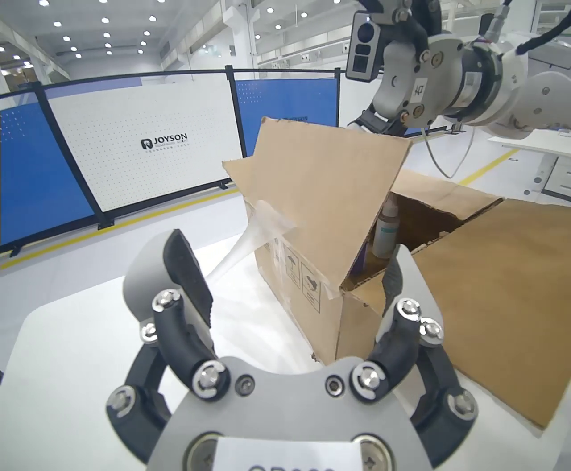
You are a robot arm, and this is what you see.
Q1. Identify the one closer to the camera: the pale bottle located at (387, 232) or pixel (159, 149).
A1. The pale bottle located at (387, 232).

Q2. Identify the one closer to the camera: pixel (247, 20) or pixel (219, 99).
A2. Pixel (219, 99).

Q3. Identify the one closer to the camera: pixel (261, 6) or pixel (446, 150).
A3. Pixel (446, 150).

Q4. Identify the one closer to the camera: pixel (465, 101) or pixel (181, 124).
A4. Pixel (465, 101).

